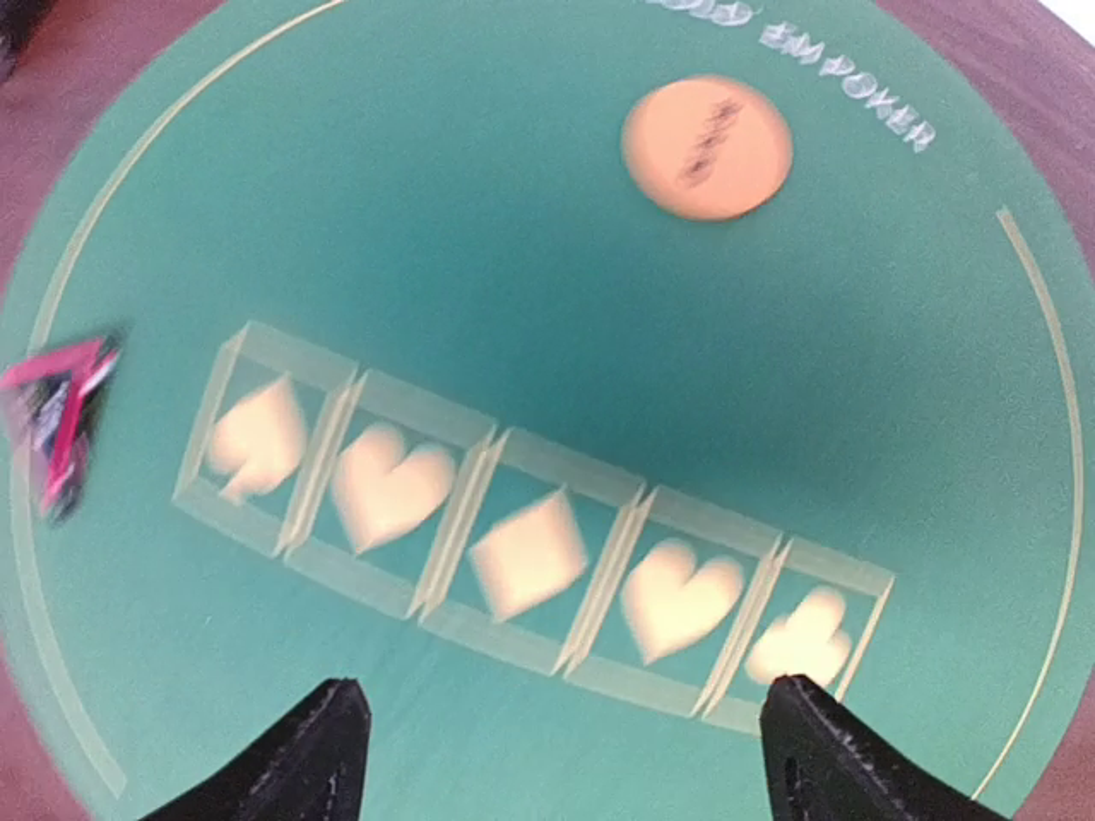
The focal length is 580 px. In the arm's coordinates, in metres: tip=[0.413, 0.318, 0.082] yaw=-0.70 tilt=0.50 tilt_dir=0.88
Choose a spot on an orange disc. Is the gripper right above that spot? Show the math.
Orange disc: at (709, 149)
Going straight down, the gripper lands at: (566, 618)
Offset right in the picture: about 0.047 m
Offset up in the picture: about 0.139 m
Picture right, in the arm's axes = (cos(yaw), sin(yaw)) = (cos(-0.70), sin(-0.70)) = (0.765, -0.644)
Picture up, in the arm's axes = (-sin(yaw), cos(yaw)) = (0.644, 0.765)
Move = offset right * picture right + offset up * picture up = 0.047 * (0.765, -0.644) + 0.139 * (0.644, 0.765) = (0.125, 0.076) m
Target = tip + move = (0.413, 0.318) + (0.125, 0.076) = (0.538, 0.394) m
Length of the move = sqrt(0.125^2 + 0.076^2) = 0.146 m
Lined up (within 0.02 m)? 0.146 >= 0.02, so no
